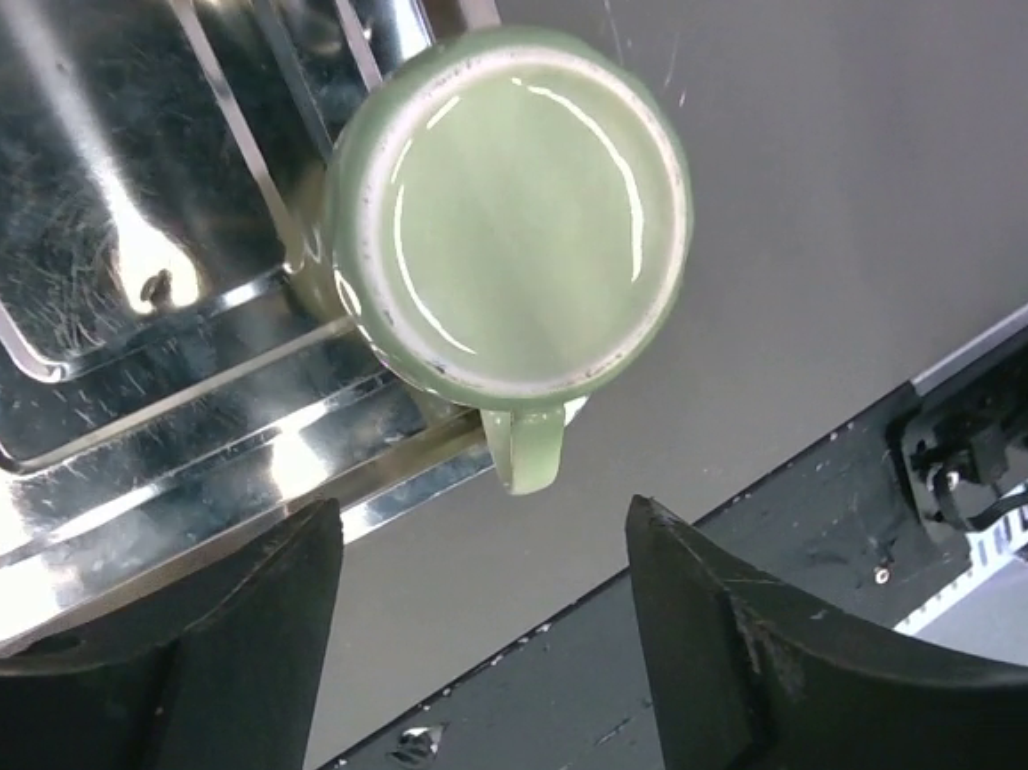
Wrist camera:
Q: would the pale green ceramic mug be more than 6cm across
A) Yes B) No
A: A)
